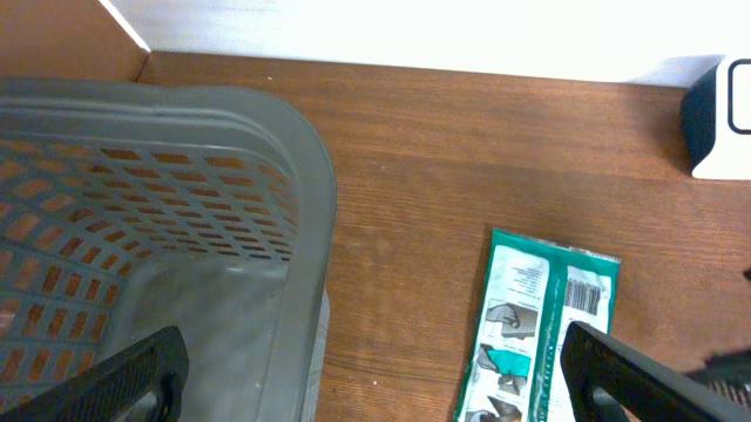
I need the grey plastic basket at pixel x=168, y=201 at the green packet at pixel x=552, y=281. Do I move it left or right in the picture?
=> right
After a forward step of 12 centimetres, would the gripper's fingertips sit beyond the green packet at pixel x=552, y=281? (yes/no)
=> no
